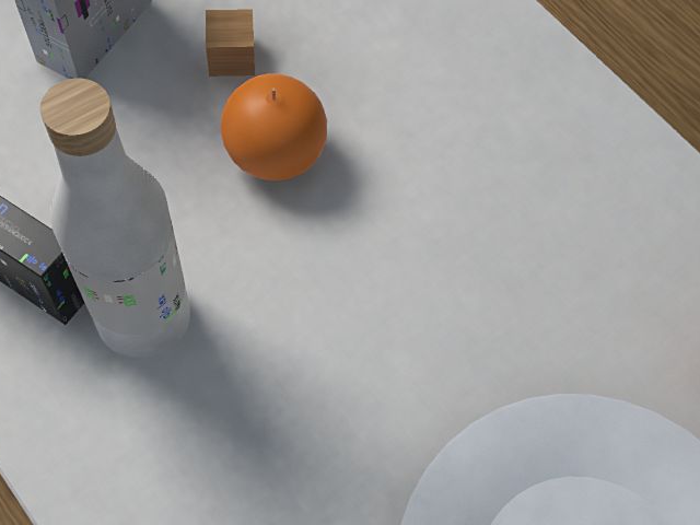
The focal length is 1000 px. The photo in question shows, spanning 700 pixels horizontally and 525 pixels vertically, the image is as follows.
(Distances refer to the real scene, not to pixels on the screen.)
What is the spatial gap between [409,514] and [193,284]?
20.5cm

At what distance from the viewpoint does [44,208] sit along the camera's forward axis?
0.675m

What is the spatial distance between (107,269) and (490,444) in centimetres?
25.2

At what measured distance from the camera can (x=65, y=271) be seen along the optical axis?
0.597m

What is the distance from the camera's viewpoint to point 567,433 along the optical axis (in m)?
0.613

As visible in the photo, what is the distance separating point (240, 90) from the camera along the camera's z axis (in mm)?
657

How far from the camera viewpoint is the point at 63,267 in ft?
1.944

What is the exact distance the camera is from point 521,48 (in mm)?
758

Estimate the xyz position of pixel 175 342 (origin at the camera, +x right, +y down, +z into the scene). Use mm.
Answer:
(-111, 51, 635)

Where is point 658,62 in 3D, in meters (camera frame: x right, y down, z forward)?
(0.585, -0.378, 1.884)

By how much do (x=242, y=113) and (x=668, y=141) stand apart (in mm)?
314

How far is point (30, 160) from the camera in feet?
2.266

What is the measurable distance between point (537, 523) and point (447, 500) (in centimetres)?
5.6

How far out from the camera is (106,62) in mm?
730

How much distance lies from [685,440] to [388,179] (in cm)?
26.0

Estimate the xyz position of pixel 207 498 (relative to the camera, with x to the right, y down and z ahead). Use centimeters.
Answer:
(-8.5, 14.0, 59.5)

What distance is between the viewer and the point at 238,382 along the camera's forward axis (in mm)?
628
